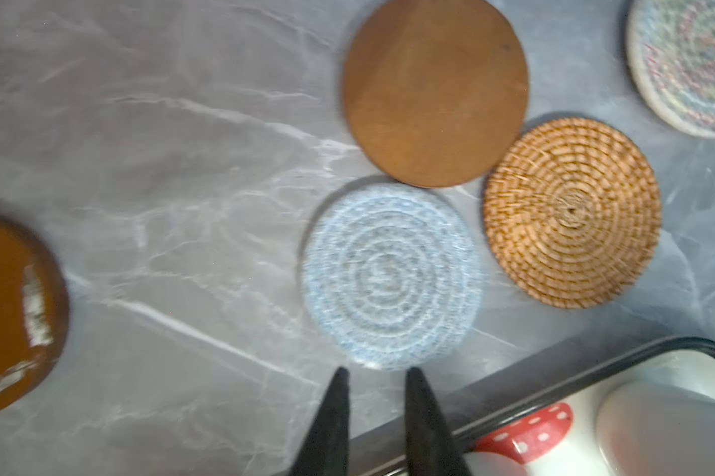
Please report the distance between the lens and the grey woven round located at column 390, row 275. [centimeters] 20.6
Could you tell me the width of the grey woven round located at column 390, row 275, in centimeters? 11.4
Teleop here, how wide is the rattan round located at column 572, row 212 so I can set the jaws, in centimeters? 10.7
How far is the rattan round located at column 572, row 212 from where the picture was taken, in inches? 8.1
